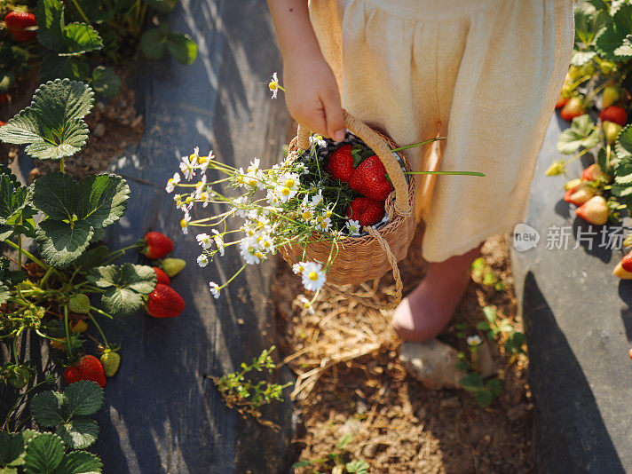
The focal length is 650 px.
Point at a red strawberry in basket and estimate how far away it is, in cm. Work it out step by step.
Location: (371, 179)
Opposite edges: (360, 163), (384, 199)
Apparent size = sqrt((384 - 360)**2 + (199 - 163)**2) = 43 px
Physical size ~ 4.4 cm
Distance from the camera = focal length * physical size / apparent size = 650 * 4.4 / 43 = 66.5 cm
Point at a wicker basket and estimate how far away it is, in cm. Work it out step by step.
Location: (375, 241)
Opposite edges: (361, 302), (375, 131)
Apparent size = sqrt((375 - 361)**2 + (302 - 131)**2) = 172 px
Physical size ~ 17.1 cm
Distance from the camera = focal length * physical size / apparent size = 650 * 17.1 / 172 = 64.6 cm
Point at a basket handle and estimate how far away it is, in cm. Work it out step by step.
Location: (379, 152)
Opposite edges: (299, 124), (411, 204)
Apparent size = sqrt((411 - 299)**2 + (204 - 124)**2) = 138 px
Physical size ~ 12.8 cm
Distance from the camera = focal length * physical size / apparent size = 650 * 12.8 / 138 = 60.3 cm
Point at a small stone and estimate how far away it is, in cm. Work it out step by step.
Location: (431, 364)
Opposite edges: (400, 347), (460, 379)
Apparent size = sqrt((460 - 400)**2 + (379 - 347)**2) = 68 px
Physical size ~ 10.0 cm
Distance from the camera = focal length * physical size / apparent size = 650 * 10.0 / 68 = 95.6 cm
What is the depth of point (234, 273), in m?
0.913
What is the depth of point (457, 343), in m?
1.014
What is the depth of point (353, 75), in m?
0.661
